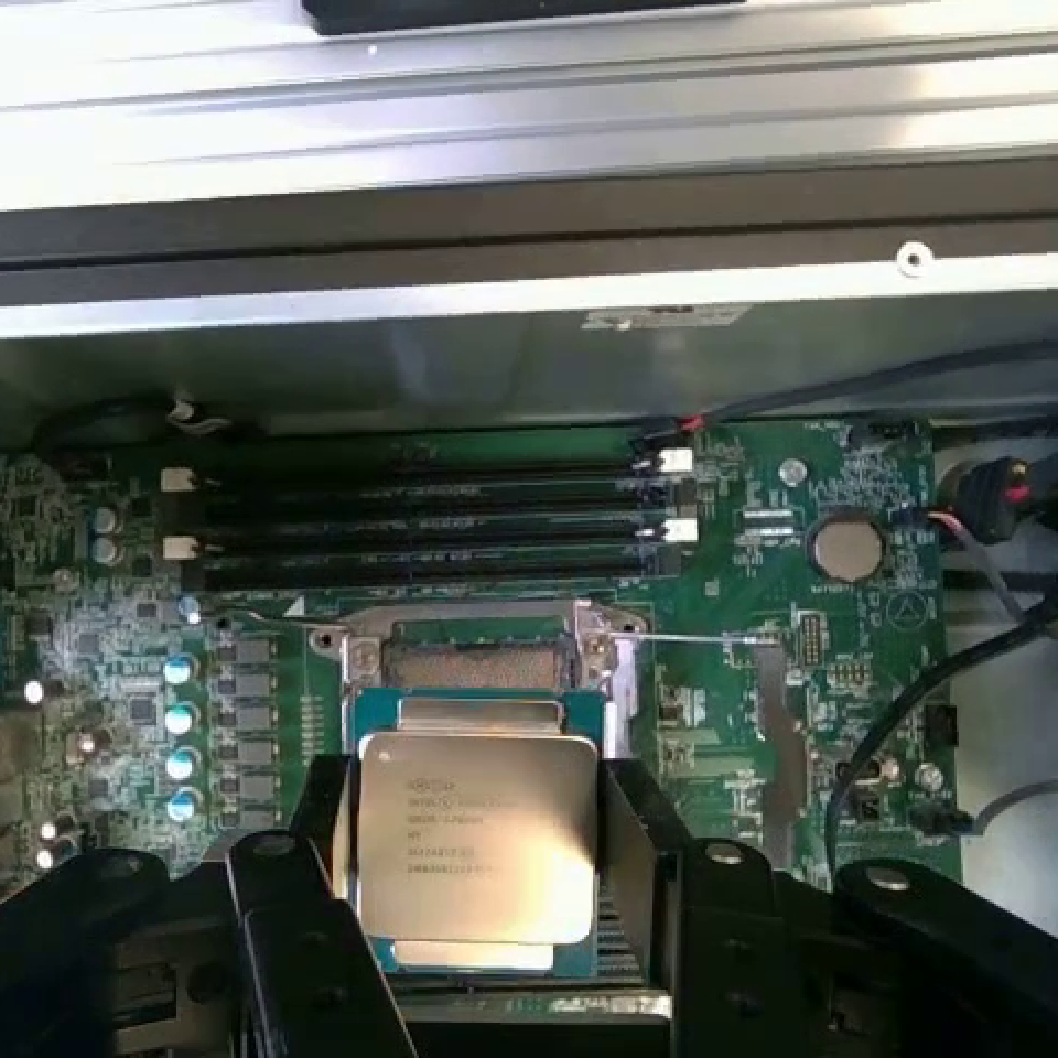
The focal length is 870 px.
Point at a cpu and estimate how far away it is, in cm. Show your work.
Location: (477, 829)
Endpoints: (471, 968), (479, 690)
Span in pixels = √((479 - 471)² + (968 - 690)²) = 278 px
Real span ≈ 4.4 cm
Distance from the camera = focal length × real span / span in pixels = 870 × 4.4 / 278 = 13.8 cm
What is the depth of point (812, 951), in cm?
9.4
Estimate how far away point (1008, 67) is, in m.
0.286
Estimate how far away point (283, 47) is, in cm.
30.9
